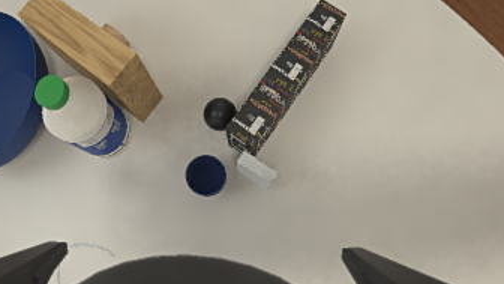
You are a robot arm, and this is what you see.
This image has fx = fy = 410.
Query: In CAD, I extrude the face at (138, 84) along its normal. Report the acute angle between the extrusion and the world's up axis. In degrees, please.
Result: 90
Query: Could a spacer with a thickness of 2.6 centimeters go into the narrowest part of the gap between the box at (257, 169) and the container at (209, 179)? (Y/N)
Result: N
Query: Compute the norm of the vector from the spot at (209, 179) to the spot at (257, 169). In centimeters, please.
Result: 8.7
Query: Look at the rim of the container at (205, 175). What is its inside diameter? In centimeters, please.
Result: 4.2
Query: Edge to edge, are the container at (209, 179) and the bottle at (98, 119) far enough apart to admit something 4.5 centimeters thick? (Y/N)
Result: Y
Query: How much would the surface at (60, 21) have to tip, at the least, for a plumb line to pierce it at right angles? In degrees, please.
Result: 0
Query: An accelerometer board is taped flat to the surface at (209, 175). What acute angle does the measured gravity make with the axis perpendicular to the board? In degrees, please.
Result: 0
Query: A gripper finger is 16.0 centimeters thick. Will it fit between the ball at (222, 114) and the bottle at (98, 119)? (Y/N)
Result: N
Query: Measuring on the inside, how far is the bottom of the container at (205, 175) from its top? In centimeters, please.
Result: 3.6
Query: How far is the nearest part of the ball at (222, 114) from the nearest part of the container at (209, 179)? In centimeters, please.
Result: 3.3
